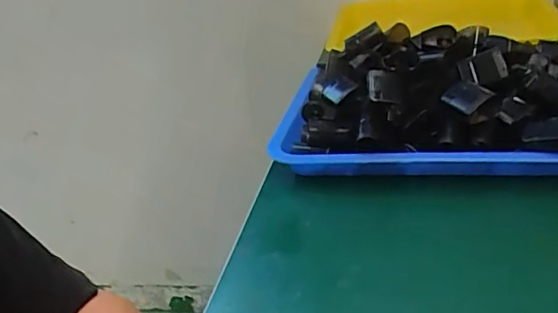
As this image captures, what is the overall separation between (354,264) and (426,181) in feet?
0.431

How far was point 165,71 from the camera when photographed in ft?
3.835

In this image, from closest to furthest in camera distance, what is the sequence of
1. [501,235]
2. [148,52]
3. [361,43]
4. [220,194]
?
[501,235] < [361,43] < [148,52] < [220,194]

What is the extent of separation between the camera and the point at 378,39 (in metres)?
0.611

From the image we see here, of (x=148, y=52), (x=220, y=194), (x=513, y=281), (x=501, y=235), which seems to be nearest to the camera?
(x=513, y=281)

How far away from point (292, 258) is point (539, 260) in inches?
7.22

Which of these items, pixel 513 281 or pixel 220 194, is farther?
pixel 220 194

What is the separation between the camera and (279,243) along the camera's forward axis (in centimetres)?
44.7

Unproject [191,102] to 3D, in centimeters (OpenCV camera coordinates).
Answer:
(-20.0, -12.5, 125.8)

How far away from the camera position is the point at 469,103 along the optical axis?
0.495 meters

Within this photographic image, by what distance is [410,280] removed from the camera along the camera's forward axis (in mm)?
389

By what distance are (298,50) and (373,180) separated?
840 mm

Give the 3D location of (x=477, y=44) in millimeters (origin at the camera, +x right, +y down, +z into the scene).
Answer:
(215, -121, 576)

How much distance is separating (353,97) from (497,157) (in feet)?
0.524

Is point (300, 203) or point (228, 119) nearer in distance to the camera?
point (300, 203)

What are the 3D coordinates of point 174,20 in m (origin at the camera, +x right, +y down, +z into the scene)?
(-0.207, -0.271, 1.090)

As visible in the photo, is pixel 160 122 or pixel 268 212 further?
pixel 160 122

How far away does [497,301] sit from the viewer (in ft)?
1.162

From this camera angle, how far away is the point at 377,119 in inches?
20.34

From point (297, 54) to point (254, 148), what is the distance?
26.5cm

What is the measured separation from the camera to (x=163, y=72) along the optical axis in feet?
3.852

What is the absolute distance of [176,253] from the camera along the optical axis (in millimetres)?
1476

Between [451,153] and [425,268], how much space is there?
11.6 centimetres
